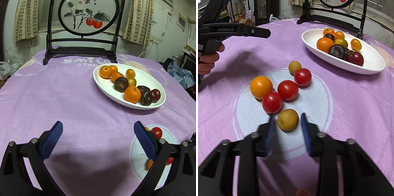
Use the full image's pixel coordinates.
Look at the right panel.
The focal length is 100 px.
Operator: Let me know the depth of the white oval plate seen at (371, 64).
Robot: From the viewpoint of this photo, the white oval plate seen at (371, 64) is 19.8 cm away.
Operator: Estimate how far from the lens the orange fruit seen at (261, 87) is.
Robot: The z-distance from the camera to the orange fruit seen at (261, 87) is 13.7 cm.
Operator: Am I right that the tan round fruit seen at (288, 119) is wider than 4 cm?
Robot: nope
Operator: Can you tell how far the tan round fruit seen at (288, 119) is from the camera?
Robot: The tan round fruit seen at (288, 119) is at a depth of 10.8 cm.
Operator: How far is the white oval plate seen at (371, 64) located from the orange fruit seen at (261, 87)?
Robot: Measured point to point, the white oval plate seen at (371, 64) and the orange fruit seen at (261, 87) are 28.1 cm apart.
